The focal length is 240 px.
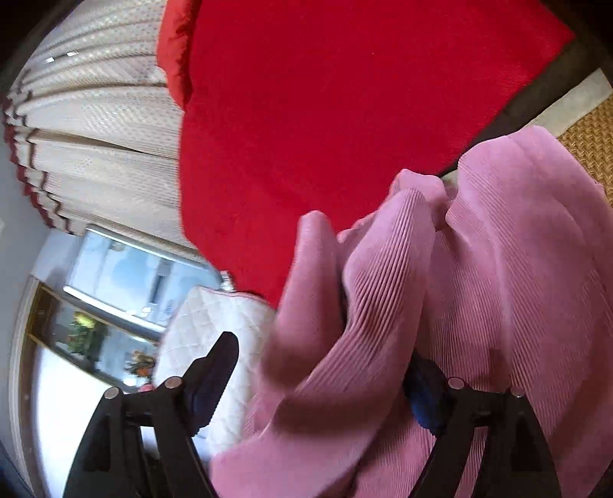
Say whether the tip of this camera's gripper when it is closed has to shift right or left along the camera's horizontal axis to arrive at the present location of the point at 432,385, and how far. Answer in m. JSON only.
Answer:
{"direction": "right", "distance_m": 0.043}

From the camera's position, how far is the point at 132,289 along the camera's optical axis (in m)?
1.065

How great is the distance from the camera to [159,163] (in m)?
0.708

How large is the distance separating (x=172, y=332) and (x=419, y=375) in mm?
1012

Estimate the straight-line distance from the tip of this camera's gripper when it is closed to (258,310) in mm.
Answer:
507

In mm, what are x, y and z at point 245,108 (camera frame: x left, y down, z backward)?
(89, -215, -256)

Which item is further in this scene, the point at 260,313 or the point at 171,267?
the point at 171,267

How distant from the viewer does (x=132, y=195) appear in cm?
84.9

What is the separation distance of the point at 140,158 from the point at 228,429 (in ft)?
3.237

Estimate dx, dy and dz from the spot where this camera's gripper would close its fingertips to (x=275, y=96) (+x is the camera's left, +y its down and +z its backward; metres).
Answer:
(0.042, -0.235, -0.088)

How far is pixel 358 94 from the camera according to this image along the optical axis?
0.566 feet

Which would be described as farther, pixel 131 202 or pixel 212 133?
pixel 131 202

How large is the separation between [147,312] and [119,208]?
595mm

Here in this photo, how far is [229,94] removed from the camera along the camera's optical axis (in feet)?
0.818

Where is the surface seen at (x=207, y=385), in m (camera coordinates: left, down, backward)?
(0.038, 0.043, -0.072)

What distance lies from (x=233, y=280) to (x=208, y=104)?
1.900 ft

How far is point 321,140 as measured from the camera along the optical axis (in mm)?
236

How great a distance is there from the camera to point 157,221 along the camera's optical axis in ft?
3.376

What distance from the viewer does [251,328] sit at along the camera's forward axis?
586mm

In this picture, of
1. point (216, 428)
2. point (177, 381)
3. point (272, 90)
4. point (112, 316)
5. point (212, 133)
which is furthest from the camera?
point (112, 316)

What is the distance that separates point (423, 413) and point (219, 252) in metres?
0.709

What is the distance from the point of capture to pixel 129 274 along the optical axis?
1.075 meters

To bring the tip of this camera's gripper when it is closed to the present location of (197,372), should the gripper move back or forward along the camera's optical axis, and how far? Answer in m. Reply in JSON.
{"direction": "back", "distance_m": 0.056}

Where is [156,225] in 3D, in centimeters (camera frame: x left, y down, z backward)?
(82.6, -23.3, -105.3)

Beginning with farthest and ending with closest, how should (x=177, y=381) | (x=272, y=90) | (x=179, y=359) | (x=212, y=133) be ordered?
(x=179, y=359)
(x=212, y=133)
(x=272, y=90)
(x=177, y=381)

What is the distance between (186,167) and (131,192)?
650mm

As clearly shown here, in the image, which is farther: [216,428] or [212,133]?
[216,428]
